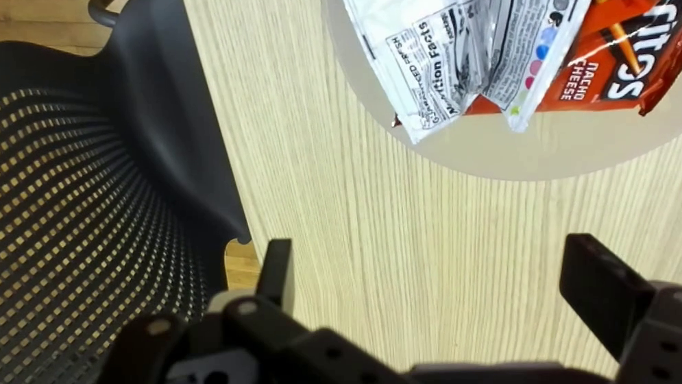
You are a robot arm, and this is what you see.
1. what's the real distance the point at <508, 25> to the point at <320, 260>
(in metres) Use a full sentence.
The actual distance between the point at <508, 25> and the point at <320, 260> is close to 0.300m.
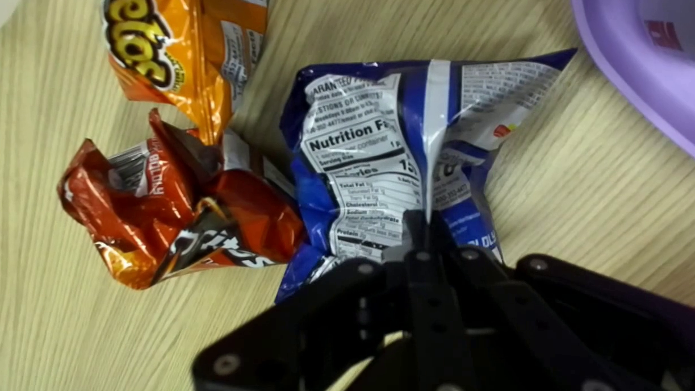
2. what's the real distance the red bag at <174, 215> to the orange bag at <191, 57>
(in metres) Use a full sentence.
The actual distance between the red bag at <174, 215> and the orange bag at <191, 57> is close to 0.087m.
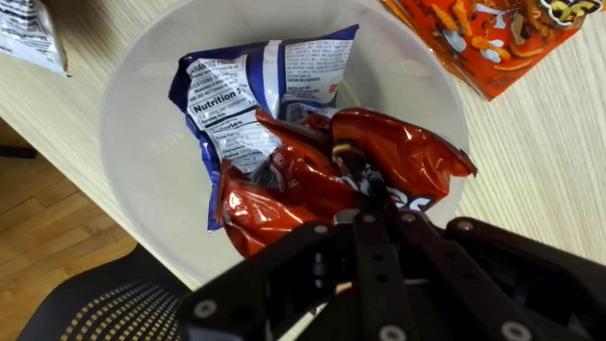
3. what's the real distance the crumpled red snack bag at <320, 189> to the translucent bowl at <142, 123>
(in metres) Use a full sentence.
The actual distance between the crumpled red snack bag at <320, 189> and the translucent bowl at <142, 123> is close to 0.124m.
